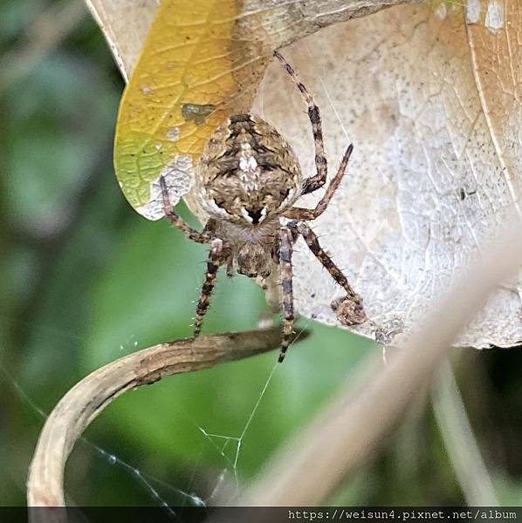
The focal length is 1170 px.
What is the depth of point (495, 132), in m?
0.070
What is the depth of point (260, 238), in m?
0.082
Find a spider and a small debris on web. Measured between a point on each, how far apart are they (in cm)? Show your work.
Spider: pixel (259, 206), depth ≈ 7.8 cm
Small debris on web: pixel (349, 310), depth ≈ 7.2 cm
Offset across the image ≈ 0.9 cm
Depth offset = 7.8 - 7.2 = 0.6 cm
Distance = sqrt(offset across the image^2 + depth offset^2) = sqrt(0.9^2 + 0.6^2) = 1.1 cm
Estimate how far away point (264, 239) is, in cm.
8.1
